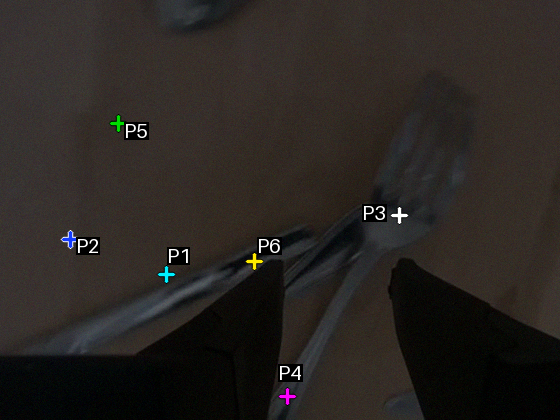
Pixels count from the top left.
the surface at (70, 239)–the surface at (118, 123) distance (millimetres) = 48
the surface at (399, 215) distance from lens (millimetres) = 152
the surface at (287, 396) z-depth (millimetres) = 165
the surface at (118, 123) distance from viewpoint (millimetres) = 142
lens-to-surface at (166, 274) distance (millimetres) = 153
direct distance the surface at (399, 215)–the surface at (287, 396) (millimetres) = 92
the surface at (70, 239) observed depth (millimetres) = 149
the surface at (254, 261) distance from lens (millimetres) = 152
